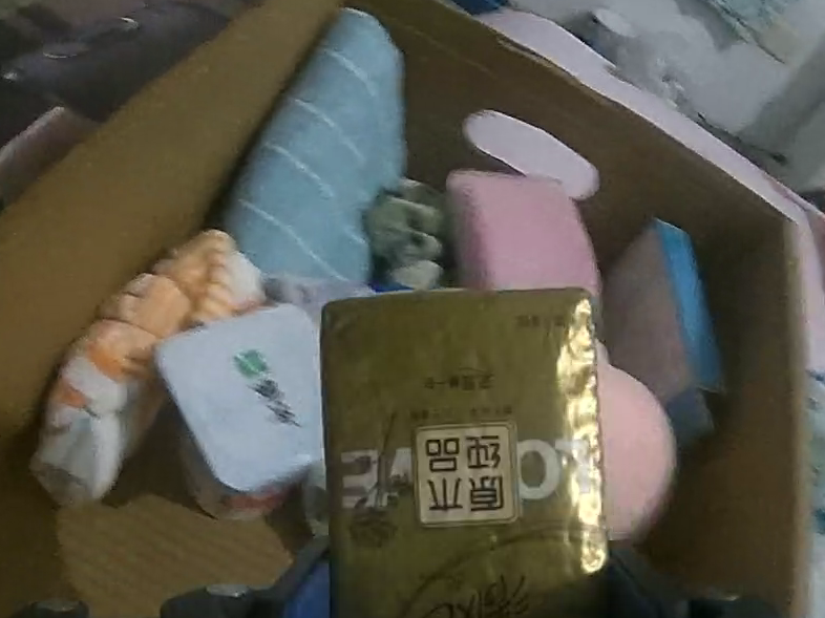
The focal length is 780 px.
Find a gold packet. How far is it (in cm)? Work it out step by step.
Location: (460, 404)
Endpoints: (329, 486), (600, 475)
Apparent size = √((600 − 329)² + (486 − 475)²) = 271 px
True size ≈ 4.6 cm
Distance = focal length × true size ÷ apparent size = 780 × 4.6 ÷ 271 = 13.2 cm
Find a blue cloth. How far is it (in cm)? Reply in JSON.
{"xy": [332, 144], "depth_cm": 35.9}
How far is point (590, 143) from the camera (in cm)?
39.6
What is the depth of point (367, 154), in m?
0.384
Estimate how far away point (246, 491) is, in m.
0.246
